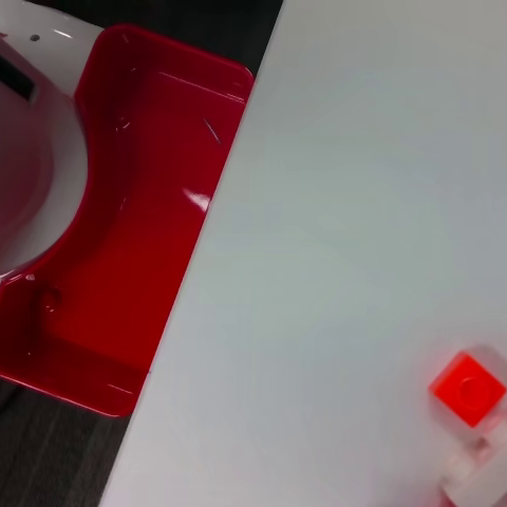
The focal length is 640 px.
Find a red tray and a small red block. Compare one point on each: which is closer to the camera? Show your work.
Red tray: pixel (74, 326), depth ~ 68.9 cm
Small red block: pixel (466, 388), depth ~ 18.5 cm
Compare the depths: 18.5 < 68.9
Answer: small red block
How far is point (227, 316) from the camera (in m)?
0.196
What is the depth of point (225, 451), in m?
0.192
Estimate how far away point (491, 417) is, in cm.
19.0
